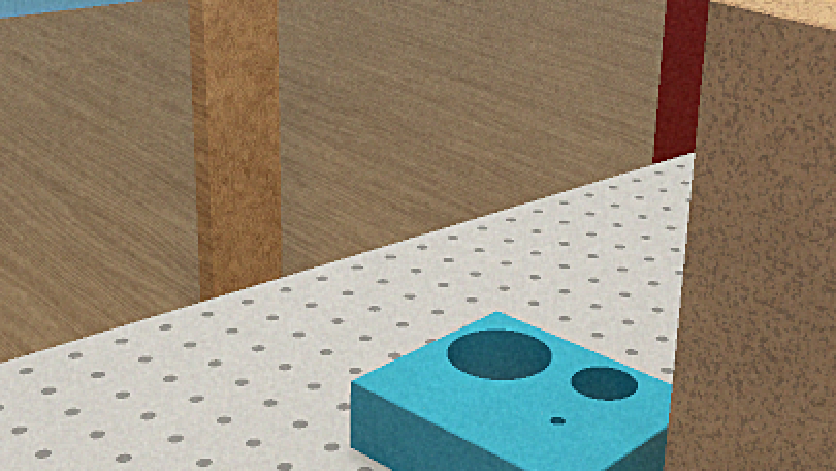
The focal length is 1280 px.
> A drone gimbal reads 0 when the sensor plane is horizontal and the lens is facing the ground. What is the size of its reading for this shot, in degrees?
67
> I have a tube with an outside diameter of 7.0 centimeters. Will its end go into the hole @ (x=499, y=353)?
no
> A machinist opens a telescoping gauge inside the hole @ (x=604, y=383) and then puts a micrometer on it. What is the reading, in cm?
2.5
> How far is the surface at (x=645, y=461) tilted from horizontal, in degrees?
90
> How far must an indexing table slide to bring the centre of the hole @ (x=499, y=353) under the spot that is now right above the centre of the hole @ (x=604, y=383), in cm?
4.4
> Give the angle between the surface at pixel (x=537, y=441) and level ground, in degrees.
0
